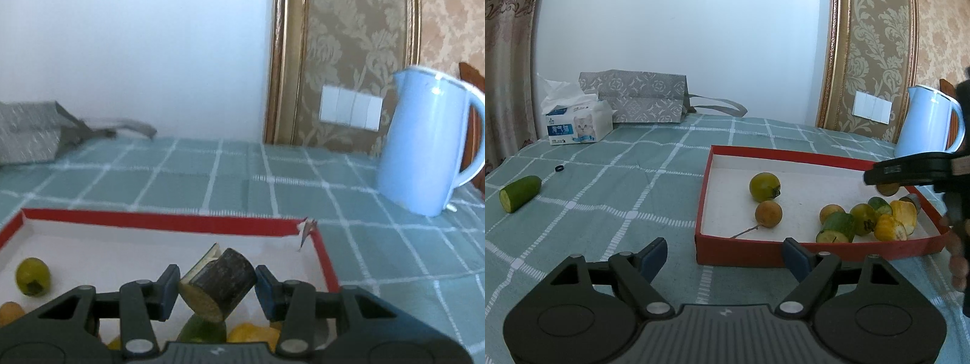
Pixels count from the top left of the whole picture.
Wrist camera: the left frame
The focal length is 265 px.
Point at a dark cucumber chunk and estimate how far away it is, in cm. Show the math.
Location: (221, 287)
Endpoints: (196, 263), (239, 303)
Span in the image = √((239 − 196)² + (303 − 263)²) = 59 px
Physical span ≈ 2.9 cm
Distance from the camera = focal length × physical span / span in the image = 265 × 2.9 / 59 = 13.0 cm
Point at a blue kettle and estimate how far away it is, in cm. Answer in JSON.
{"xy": [433, 141], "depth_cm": 29.4}
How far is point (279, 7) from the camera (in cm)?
44.5
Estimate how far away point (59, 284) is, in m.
0.198
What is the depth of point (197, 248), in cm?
24.7
